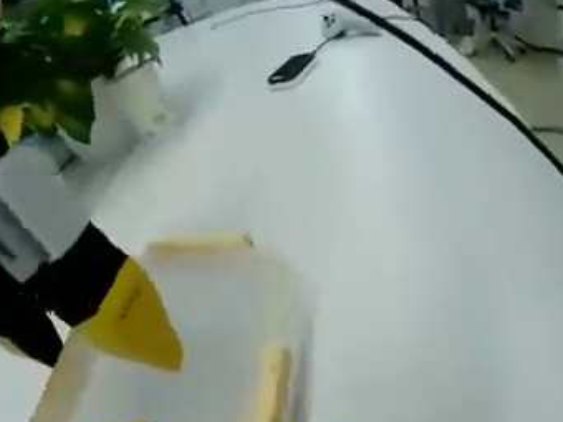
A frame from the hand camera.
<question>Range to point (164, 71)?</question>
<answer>83.6 cm</answer>
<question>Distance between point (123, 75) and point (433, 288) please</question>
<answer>44.1 cm</answer>
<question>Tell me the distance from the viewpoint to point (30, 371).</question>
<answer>22.5 cm</answer>
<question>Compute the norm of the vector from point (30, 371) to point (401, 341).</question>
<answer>30.2 cm</answer>
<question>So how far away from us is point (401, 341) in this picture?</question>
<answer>18.8 cm</answer>
